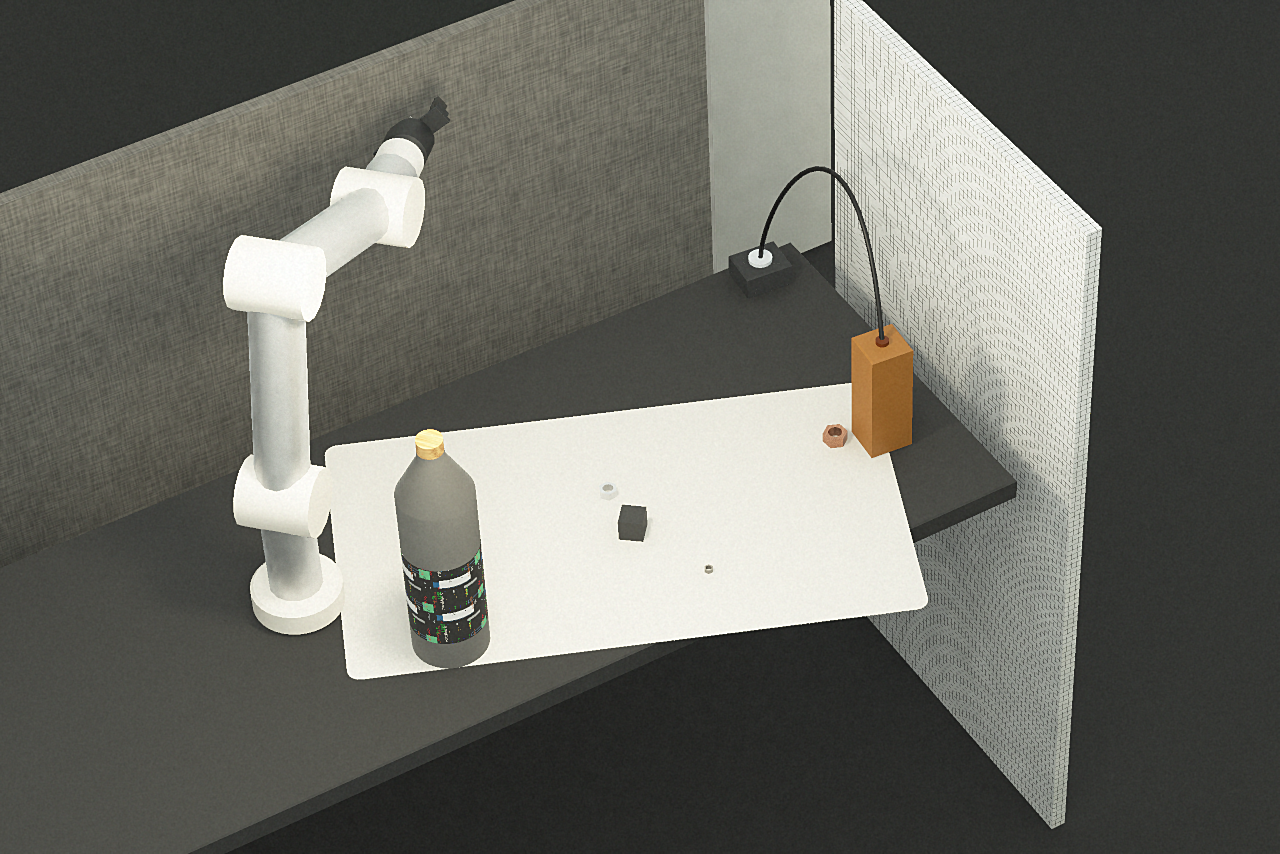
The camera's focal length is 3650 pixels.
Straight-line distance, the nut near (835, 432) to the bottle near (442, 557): 0.6 m.
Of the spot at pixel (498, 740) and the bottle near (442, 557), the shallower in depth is the bottle near (442, 557).
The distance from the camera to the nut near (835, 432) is 4.3 m.
